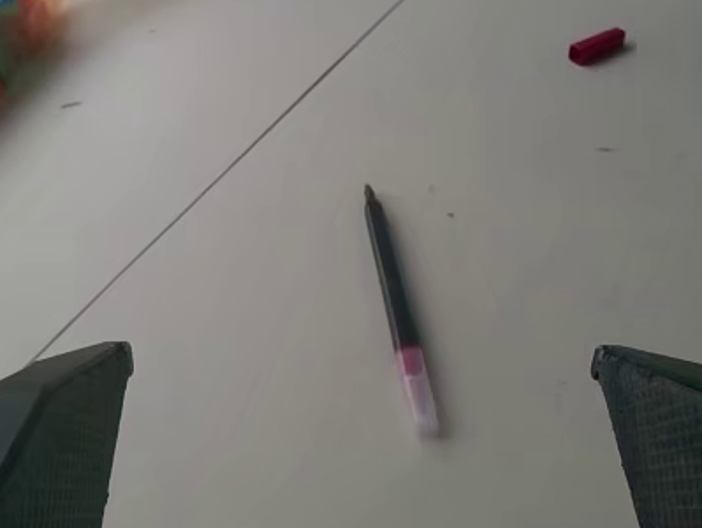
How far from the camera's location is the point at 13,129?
1.278 feet

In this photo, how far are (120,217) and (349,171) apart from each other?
0.362ft

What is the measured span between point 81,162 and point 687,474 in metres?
0.342

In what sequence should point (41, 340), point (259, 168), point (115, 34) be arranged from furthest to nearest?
1. point (115, 34)
2. point (259, 168)
3. point (41, 340)

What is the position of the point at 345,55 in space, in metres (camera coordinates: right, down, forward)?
(-0.003, -0.119, 0.408)

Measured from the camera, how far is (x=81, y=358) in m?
0.087

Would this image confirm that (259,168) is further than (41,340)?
Yes

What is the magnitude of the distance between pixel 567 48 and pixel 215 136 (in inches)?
7.55

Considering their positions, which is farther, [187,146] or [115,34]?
[115,34]

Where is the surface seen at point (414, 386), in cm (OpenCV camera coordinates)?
(2.2, 4.3, 24.2)

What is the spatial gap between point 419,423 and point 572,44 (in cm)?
23.4

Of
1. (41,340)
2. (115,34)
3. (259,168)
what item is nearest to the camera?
(41,340)

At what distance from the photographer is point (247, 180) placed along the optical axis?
0.335 metres

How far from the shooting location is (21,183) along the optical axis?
35.3 centimetres

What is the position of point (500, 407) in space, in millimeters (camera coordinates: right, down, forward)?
(50, 49, 235)

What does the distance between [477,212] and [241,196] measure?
0.108 metres

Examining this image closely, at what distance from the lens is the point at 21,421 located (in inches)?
2.64

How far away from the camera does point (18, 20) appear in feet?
1.365

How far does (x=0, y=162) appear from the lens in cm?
36.7

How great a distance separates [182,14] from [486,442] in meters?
0.360

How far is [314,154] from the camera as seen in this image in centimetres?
34.4

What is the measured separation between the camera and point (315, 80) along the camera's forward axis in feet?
1.283
